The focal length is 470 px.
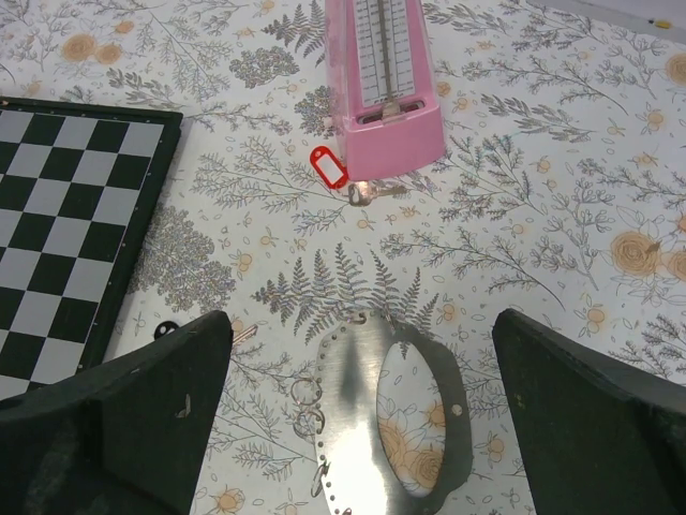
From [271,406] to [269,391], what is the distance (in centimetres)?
1.2

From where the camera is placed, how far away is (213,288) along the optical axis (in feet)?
1.35

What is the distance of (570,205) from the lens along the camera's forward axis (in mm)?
395

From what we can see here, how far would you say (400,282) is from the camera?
1.283 ft

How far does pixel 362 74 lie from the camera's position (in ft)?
1.12

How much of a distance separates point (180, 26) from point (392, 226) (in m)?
0.34

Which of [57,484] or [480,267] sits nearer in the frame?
[57,484]

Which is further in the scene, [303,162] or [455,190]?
[303,162]

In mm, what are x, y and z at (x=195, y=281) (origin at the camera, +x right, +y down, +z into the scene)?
(-130, 22, 416)

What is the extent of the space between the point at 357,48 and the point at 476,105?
0.551ft

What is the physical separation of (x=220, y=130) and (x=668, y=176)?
1.376 ft

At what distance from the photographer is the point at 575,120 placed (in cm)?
42.3

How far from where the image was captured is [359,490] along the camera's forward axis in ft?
1.12

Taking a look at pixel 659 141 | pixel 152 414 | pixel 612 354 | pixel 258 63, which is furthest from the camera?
pixel 258 63

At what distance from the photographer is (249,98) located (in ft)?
1.57

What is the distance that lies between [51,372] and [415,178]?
0.35 meters

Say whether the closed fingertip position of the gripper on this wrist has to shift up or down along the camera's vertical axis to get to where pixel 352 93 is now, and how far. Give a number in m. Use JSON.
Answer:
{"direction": "up", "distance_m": 0.145}

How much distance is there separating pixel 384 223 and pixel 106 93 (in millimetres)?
337

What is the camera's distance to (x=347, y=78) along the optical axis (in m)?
0.34

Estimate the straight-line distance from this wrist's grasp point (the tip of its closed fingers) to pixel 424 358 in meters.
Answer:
0.23

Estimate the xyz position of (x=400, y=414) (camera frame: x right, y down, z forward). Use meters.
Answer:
(0.045, 0.121, 0.355)

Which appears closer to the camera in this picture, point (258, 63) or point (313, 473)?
point (313, 473)

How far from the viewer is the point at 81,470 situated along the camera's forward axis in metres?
0.07

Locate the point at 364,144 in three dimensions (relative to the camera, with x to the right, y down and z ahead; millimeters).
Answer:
(19, -93, 385)

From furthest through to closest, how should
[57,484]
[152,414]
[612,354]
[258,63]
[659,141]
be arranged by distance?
[258,63] > [659,141] > [612,354] > [152,414] > [57,484]

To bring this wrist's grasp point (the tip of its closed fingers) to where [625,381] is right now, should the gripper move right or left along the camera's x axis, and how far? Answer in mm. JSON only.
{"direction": "right", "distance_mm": 46}

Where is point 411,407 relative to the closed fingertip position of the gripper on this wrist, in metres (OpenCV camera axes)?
(0.047, 0.096, 0.207)
